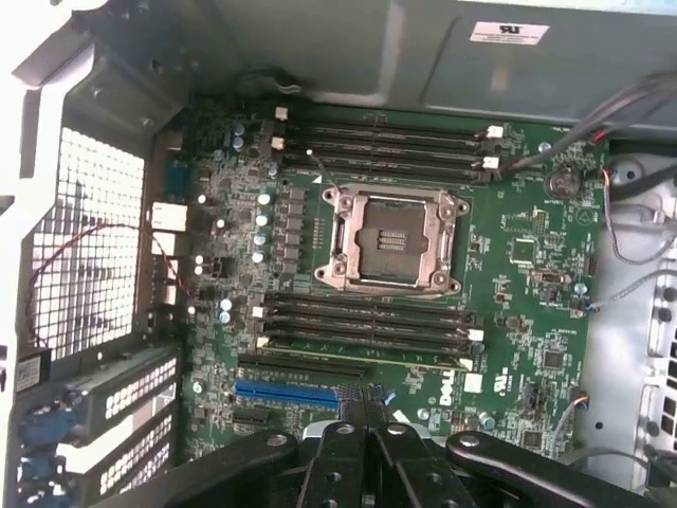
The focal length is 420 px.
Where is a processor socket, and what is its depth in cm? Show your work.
Location: (394, 232)
Edges: (332, 234), (452, 247)
Apparent size = sqrt((452 - 332)^2 + (247 - 234)^2) = 121 px
Actual size: about 8.4 cm
Depth = focal length * actual size / apparent size = 420 * 8.4 / 121 = 29.2 cm
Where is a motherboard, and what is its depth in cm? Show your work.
Location: (367, 251)
Edges: (188, 279), (593, 273)
Apparent size = sqrt((593 - 188)^2 + (279 - 273)^2) = 405 px
Actual size: about 28.7 cm
Depth = focal length * actual size / apparent size = 420 * 28.7 / 405 = 29.8 cm
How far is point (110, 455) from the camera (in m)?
0.22
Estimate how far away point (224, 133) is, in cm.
30.1
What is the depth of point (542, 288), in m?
0.29
